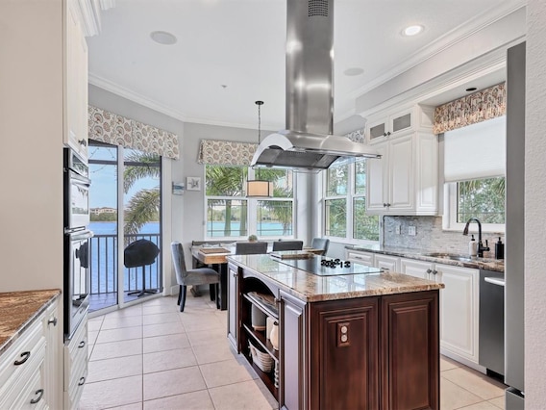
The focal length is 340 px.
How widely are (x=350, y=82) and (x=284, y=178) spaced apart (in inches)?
109

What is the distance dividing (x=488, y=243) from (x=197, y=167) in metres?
4.51

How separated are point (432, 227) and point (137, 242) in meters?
4.00

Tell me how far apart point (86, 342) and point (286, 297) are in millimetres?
1447

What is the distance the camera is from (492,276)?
2571 mm

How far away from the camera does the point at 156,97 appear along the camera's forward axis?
502 cm

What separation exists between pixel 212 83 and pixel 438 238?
131 inches

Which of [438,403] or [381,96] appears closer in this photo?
[438,403]

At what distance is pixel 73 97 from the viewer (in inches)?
80.8

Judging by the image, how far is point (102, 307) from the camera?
15.1ft

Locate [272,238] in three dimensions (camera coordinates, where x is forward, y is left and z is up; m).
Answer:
(6.59, 0.00, -0.64)

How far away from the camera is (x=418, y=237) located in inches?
156

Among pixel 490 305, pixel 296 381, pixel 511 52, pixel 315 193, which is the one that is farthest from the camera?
pixel 315 193

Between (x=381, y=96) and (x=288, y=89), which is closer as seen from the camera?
(x=288, y=89)

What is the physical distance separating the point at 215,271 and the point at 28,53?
365 cm

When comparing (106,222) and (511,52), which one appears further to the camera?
(106,222)

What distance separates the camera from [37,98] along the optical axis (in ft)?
6.00

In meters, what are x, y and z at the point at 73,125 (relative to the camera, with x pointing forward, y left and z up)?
(2.07, 1.18, 0.47)

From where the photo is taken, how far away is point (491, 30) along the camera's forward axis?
2713 mm

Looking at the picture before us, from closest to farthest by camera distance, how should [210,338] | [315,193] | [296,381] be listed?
[296,381], [210,338], [315,193]

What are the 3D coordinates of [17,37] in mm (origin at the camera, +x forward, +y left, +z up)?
(1806, 1313, 864)

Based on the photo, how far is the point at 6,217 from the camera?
5.91ft

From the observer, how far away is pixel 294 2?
261 centimetres
